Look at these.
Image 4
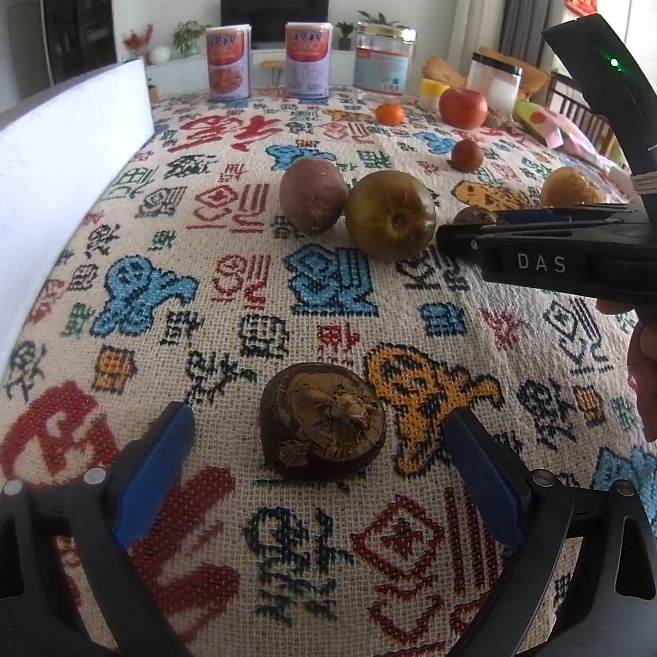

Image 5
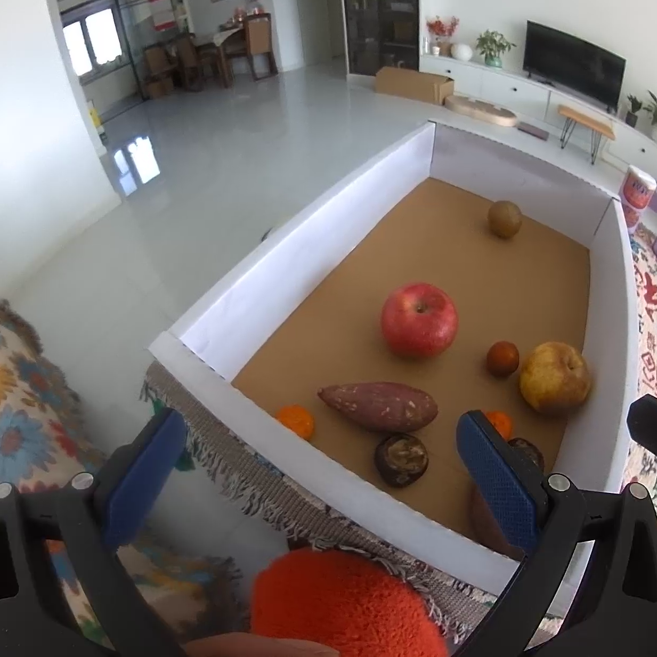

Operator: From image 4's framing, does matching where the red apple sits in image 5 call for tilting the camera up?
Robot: Yes
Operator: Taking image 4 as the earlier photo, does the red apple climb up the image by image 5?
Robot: No
